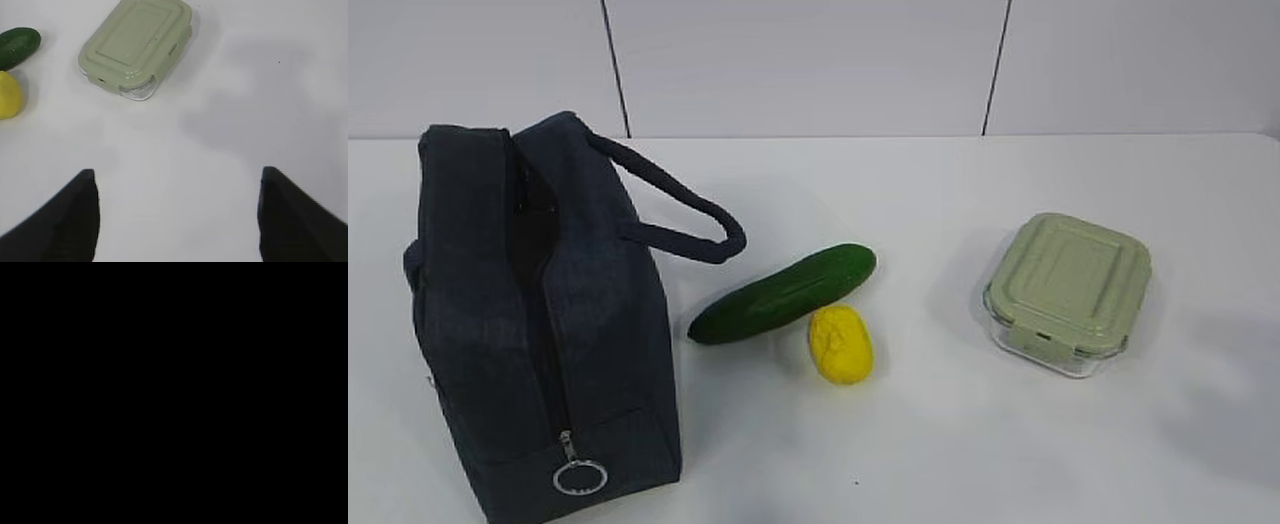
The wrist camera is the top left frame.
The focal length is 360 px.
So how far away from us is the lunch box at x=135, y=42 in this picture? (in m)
0.415

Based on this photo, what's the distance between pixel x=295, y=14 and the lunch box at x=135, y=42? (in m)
0.218

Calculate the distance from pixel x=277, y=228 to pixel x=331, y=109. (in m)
0.339

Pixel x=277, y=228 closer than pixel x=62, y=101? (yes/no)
Yes.

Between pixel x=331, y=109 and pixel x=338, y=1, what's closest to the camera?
pixel x=331, y=109

